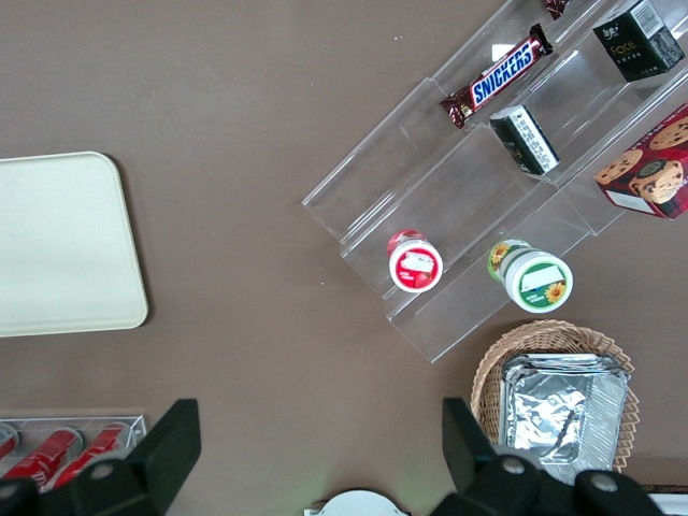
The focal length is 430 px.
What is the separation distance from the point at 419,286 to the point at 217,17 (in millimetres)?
409

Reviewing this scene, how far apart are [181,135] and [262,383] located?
0.37 meters

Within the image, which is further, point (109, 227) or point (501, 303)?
point (109, 227)

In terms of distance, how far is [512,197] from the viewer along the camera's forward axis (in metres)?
0.57

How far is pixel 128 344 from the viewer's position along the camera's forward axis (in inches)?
25.29

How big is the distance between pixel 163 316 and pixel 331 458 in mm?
343

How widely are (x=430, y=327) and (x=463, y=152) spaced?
0.24 metres

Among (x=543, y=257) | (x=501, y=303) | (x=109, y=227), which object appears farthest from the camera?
(x=109, y=227)

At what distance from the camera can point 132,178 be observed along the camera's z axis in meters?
0.58

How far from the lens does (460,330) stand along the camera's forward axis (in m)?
0.56

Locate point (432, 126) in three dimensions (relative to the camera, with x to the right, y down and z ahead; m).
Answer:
(0.106, -0.166, 0.550)

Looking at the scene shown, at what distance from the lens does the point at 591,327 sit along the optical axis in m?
0.62

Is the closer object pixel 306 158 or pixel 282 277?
pixel 306 158

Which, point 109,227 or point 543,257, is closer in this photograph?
point 543,257

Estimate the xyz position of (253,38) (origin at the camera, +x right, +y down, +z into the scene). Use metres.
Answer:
(-0.120, -0.266, 0.526)

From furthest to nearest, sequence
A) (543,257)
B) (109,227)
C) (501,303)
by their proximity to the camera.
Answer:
(109,227) → (501,303) → (543,257)

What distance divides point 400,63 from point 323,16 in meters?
0.11

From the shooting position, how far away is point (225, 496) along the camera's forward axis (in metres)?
0.71

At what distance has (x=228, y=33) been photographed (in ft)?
1.73

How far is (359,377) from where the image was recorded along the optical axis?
0.65 metres

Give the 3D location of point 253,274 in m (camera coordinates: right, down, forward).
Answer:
(-0.139, 0.028, 0.607)

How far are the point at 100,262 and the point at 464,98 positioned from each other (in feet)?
1.75

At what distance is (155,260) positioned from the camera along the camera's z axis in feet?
1.99
